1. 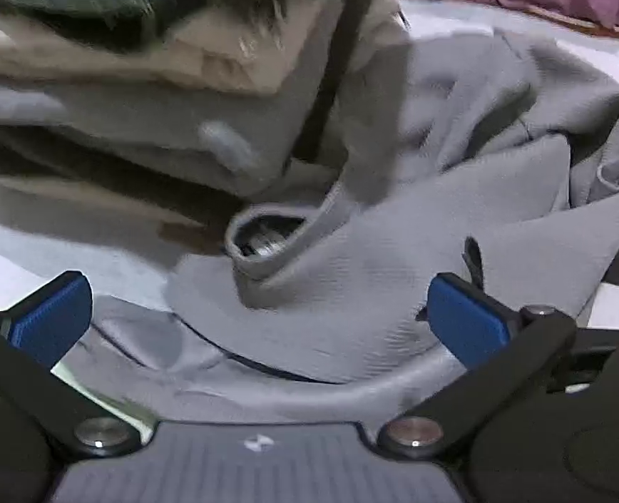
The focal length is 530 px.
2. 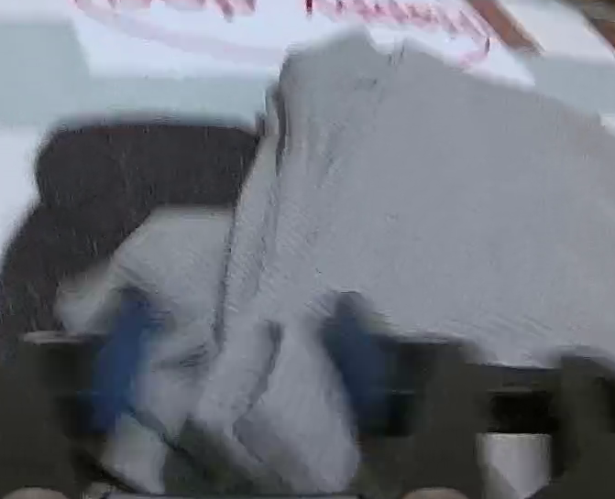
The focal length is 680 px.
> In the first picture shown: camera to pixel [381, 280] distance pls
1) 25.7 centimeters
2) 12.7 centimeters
1
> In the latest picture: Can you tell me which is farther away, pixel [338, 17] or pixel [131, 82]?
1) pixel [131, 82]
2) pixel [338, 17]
2
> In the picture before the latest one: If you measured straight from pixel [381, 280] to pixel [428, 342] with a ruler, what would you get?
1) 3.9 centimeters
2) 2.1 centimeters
1
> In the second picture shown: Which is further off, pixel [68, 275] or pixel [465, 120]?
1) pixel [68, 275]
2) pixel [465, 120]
2
